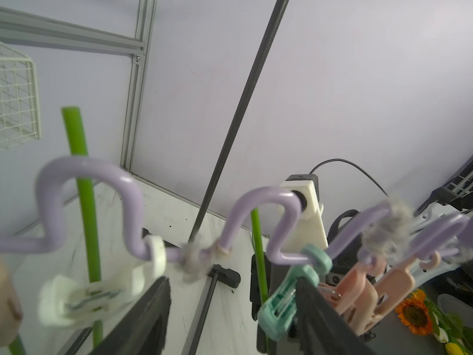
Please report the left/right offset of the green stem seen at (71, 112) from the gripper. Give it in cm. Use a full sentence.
The left-right offset of the green stem seen at (71, 112) with respect to the end effector is 6.4 centimeters to the left.

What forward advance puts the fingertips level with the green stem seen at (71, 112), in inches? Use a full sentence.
The gripper's remaining advance to be level with the green stem seen at (71, 112) is 0.7 inches.

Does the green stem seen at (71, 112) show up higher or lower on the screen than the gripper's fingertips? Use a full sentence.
In the picture, the green stem seen at (71, 112) appears higher than the gripper's fingertips.

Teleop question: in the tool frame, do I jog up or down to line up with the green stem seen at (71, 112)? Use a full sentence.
In the gripper's own frame, the vertical direction toward the green stem seen at (71, 112) is up.

